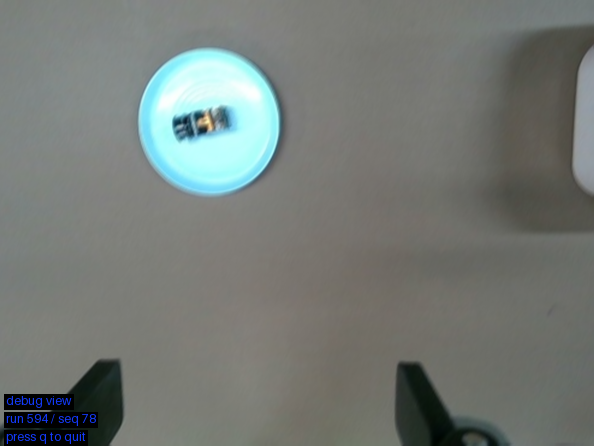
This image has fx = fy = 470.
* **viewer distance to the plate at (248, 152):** 617 millimeters
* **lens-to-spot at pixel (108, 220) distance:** 653 millimeters
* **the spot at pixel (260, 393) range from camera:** 692 millimeters
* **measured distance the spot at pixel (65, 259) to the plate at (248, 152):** 312 millimeters
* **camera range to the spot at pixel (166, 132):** 618 millimeters
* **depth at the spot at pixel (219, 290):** 664 millimeters
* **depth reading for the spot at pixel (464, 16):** 571 millimeters
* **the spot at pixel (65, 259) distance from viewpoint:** 668 millimeters
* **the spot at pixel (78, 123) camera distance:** 627 millimeters
